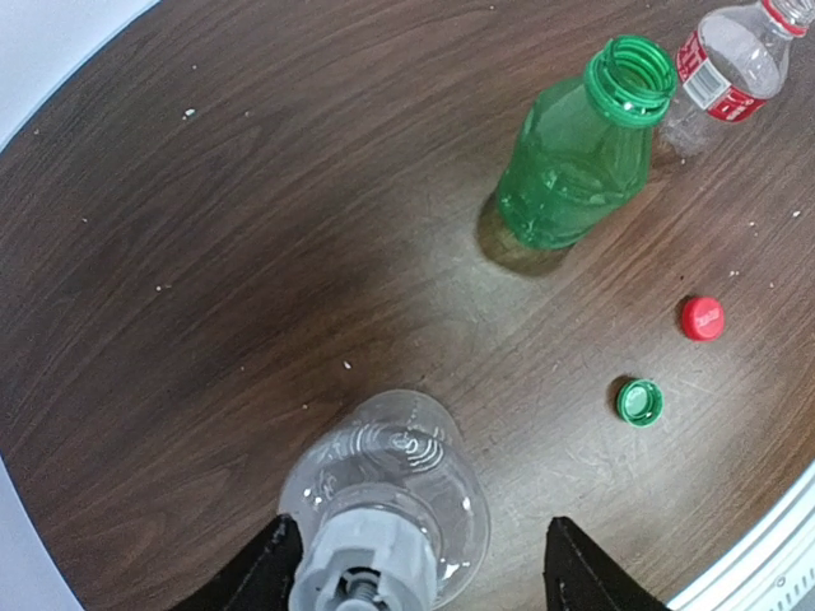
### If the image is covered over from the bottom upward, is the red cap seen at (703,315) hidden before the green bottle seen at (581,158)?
yes

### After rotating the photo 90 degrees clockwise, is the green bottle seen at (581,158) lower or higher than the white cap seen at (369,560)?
lower

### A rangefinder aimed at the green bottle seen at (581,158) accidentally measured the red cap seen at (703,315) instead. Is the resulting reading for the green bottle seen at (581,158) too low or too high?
too high

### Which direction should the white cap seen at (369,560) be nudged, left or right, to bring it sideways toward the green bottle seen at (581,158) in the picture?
right

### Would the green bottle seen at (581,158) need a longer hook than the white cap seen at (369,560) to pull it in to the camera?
yes

